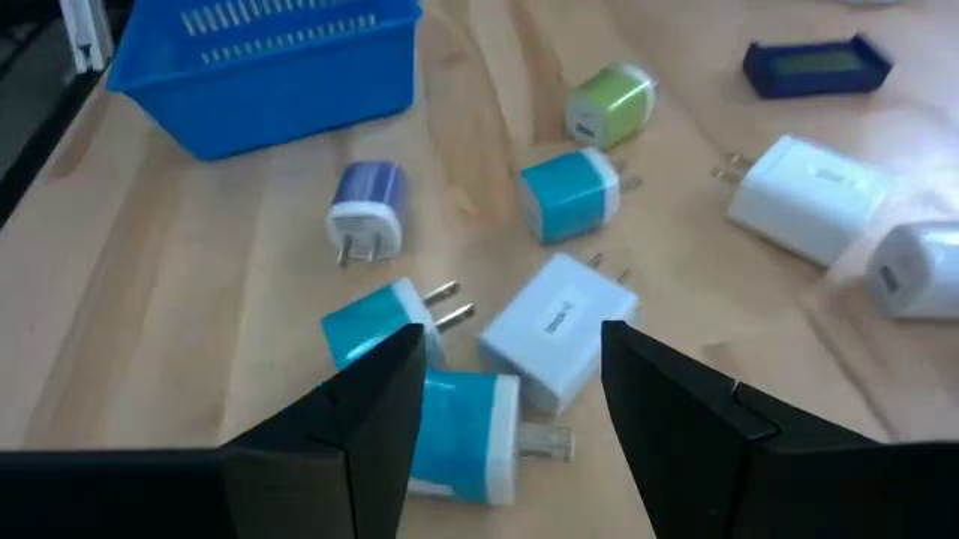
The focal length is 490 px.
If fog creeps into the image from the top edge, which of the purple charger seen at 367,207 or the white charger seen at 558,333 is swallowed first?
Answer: the purple charger
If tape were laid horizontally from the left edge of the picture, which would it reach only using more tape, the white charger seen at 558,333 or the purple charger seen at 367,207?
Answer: the white charger
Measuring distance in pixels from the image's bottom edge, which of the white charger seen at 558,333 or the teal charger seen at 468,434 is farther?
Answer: the white charger
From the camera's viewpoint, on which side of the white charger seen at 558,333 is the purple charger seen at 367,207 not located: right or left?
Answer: right
